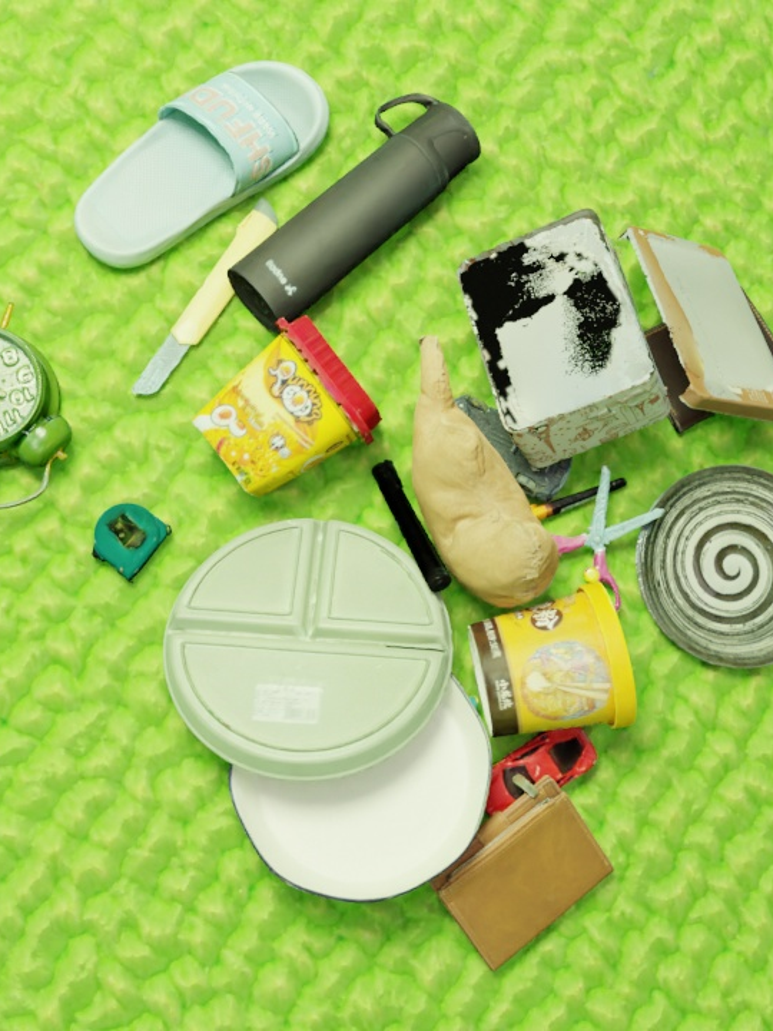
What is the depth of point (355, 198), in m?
1.089
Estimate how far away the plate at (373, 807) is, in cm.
103.7
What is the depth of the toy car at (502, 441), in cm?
112.2
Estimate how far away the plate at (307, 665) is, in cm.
103.6
